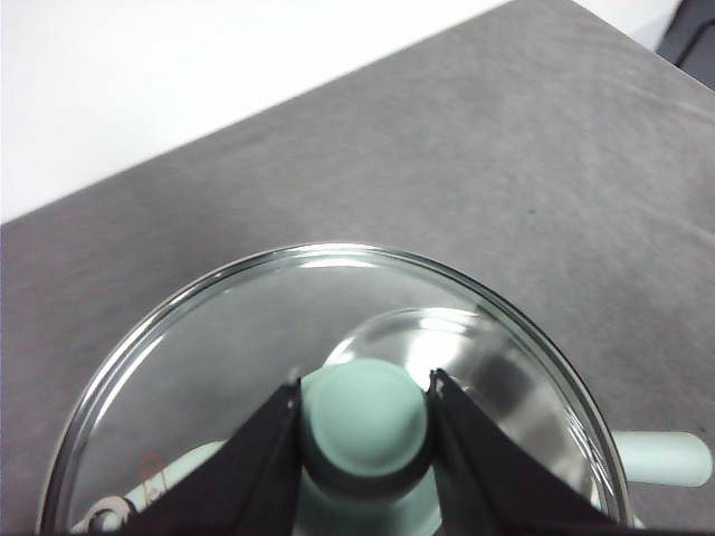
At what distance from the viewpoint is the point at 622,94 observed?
67.0cm

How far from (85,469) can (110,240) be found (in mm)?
395

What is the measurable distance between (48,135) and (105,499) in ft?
1.388

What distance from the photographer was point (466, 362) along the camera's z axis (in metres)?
0.176

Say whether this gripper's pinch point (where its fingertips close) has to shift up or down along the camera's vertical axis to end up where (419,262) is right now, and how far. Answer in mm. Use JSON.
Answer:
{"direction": "up", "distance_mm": 32}

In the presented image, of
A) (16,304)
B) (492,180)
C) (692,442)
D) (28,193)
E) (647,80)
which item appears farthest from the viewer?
(647,80)

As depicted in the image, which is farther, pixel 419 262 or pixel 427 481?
pixel 419 262

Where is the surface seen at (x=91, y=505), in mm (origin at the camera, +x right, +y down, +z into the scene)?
(-70, 61, 130)

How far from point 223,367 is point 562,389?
0.109 metres

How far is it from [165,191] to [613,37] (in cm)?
65.6

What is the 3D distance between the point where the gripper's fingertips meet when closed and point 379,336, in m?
0.062

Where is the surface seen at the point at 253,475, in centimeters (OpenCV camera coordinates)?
(-1.8, 3.3, 8.1)

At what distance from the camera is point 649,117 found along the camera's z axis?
2.130 ft

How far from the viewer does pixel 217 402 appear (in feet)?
0.504

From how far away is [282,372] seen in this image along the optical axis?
164 millimetres

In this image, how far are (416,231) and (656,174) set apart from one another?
12.00 inches

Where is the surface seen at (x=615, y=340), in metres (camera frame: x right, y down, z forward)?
(0.232, 0.067, 0.475)

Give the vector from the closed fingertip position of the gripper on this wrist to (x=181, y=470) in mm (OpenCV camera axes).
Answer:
(-50, 24, 12)

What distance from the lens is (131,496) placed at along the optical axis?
12.9 cm

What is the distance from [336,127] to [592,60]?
38.4 cm

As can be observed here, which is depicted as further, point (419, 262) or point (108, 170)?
point (108, 170)

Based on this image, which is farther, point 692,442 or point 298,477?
point 692,442

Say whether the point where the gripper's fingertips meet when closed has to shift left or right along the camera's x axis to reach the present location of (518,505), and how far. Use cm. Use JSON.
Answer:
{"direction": "right", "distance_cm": 2.0}

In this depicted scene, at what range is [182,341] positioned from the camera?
0.518 feet

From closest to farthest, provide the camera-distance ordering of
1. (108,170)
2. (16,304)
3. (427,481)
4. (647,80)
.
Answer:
1. (427,481)
2. (16,304)
3. (108,170)
4. (647,80)

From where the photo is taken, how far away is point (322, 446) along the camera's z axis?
10.2cm

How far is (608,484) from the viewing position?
0.149 metres
